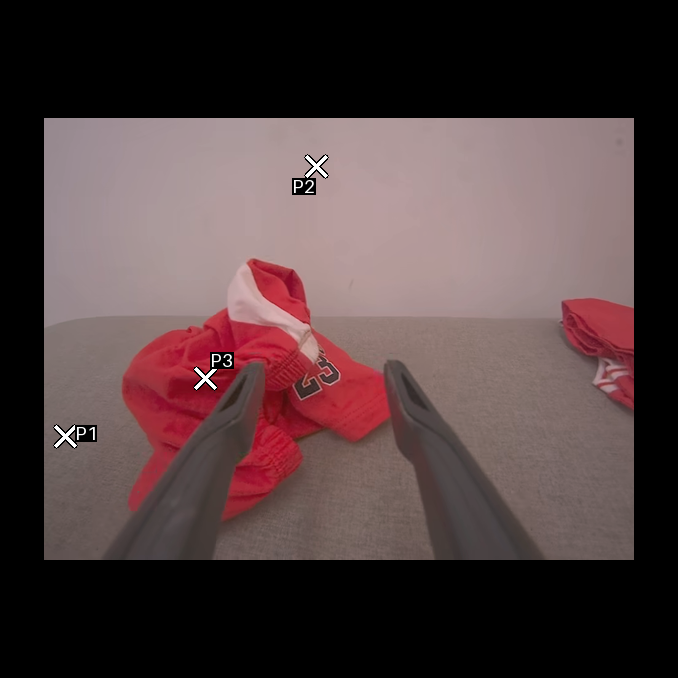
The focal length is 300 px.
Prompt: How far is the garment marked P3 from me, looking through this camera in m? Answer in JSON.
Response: {"answer_m": 0.16}

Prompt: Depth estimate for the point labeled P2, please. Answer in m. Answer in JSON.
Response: {"answer_m": 0.50}

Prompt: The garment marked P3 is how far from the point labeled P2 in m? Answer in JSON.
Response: {"answer_m": 0.45}

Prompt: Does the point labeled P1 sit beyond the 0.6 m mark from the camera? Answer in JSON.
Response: {"answer": false}

